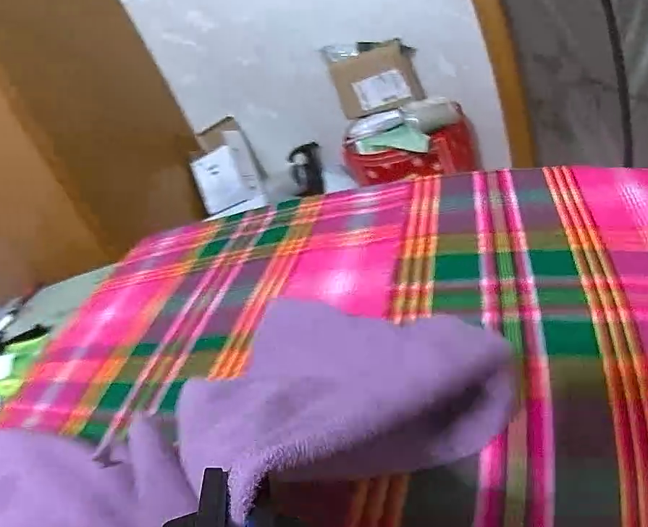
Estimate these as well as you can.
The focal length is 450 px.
Q1. Depth to the surface at column 212, row 111, please. (in inches)
A1. ~53.8 inches

Q2. Tell me the distance from the viewpoint to the surface at column 402, row 30. (in inches)
A2. ~42.0 inches

Q3. Guess how far the surface at column 511, row 119 is from the lens. (in inches)
A3. ~43.7 inches

Q4. Camera-wise, the surface at column 330, row 56 or the surface at column 423, row 506, which is closer?
A4. the surface at column 423, row 506

Q5. Tell me how far it is between the surface at column 139, row 133 and the surface at column 330, row 56. (in inches)
A5. ~22.8 inches

Q6. In three-dimensional space, how far apart are the surface at column 402, row 30 and the surface at column 212, row 111? (in inches)
A6. ~25.7 inches

